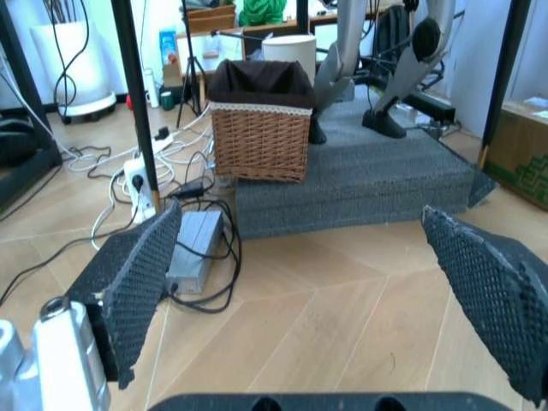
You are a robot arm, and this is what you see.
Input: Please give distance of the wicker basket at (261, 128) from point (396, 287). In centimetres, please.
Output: 49.9
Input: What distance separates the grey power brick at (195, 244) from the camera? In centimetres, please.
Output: 81.8
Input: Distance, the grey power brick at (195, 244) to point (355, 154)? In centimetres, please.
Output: 61.4
